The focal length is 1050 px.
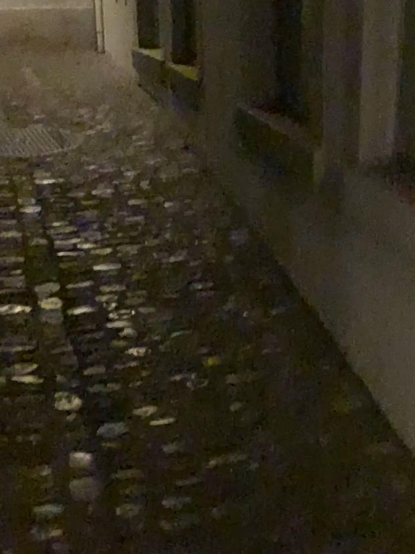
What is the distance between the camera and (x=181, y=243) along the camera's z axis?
13.4 ft

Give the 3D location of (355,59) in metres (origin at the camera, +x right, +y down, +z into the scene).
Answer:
(0.41, -0.60, 2.96)

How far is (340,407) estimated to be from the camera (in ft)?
9.04

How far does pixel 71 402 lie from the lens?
2.83 meters

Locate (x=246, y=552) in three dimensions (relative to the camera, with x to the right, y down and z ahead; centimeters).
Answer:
(8, 58, 217)

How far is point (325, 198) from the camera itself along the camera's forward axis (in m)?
3.22

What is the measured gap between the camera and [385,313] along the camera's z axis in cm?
268

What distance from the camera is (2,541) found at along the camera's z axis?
2.23m

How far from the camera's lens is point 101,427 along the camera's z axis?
2.70 m

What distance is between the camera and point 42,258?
3960 mm

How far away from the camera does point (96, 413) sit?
2.78 metres
